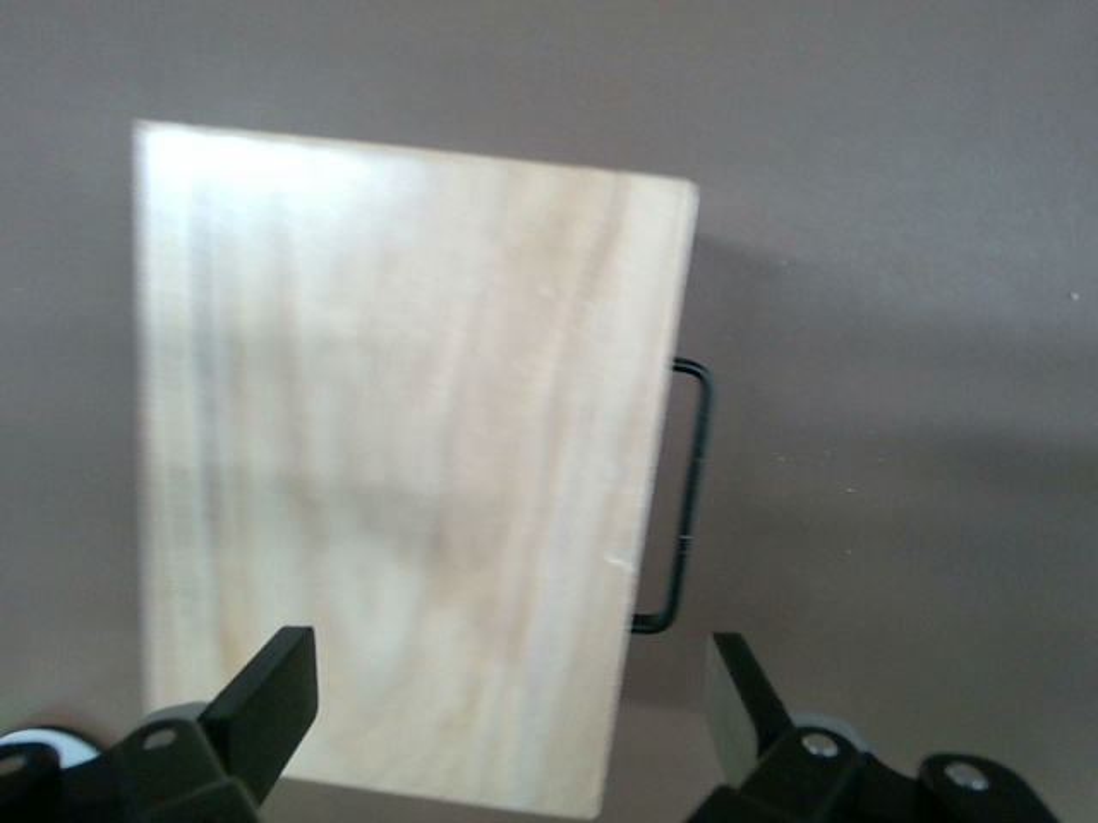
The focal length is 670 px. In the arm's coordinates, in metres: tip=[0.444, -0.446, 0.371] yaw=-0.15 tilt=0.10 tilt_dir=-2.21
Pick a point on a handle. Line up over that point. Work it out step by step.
Handle: pixel (685, 499)
Going straight down, the gripper lands at: (549, 486)
Gap right in the image ≈ 0.097 m
Gap up in the image ≈ -0.069 m
Image right, in the arm's axes = (cos(yaw), sin(yaw)) = (cos(-0.15), sin(-0.15)) = (0.989, -0.149)
Image up, in the arm's axes = (-sin(yaw), cos(yaw)) = (0.149, 0.989)
Move = gap right × image right + gap up × image up = 0.097 × (0.989, -0.149) + (-0.069) × (0.149, 0.989) = (0.086, -0.083) m
Target = tip + move = (0.444, -0.446) + (0.086, -0.083) = (0.530, -0.529) m
Distance to move = √(0.086² + (-0.083)²) = 0.120 m
Lined up already (within 0.02 m)? 0.120 ≥ 0.02, so no
